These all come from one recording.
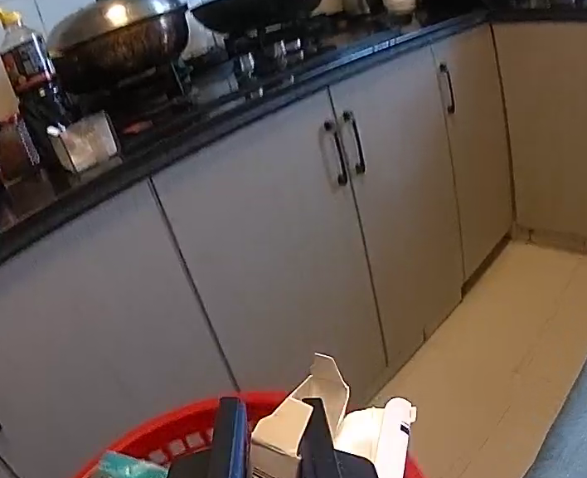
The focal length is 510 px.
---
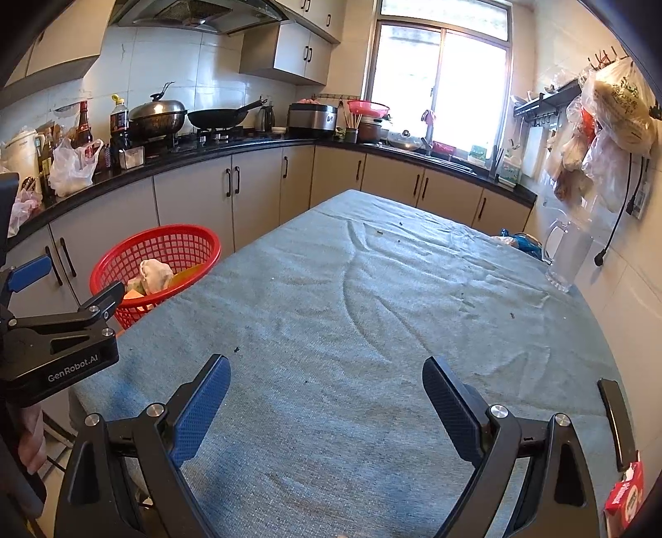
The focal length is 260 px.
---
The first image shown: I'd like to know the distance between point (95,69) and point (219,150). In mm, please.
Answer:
It comes to 311 millimeters.
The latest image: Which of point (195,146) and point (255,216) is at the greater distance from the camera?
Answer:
Looks like point (255,216).
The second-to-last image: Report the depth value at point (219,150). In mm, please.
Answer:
Its depth is about 764 millimeters.
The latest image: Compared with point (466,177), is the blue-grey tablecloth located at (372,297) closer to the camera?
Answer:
Yes
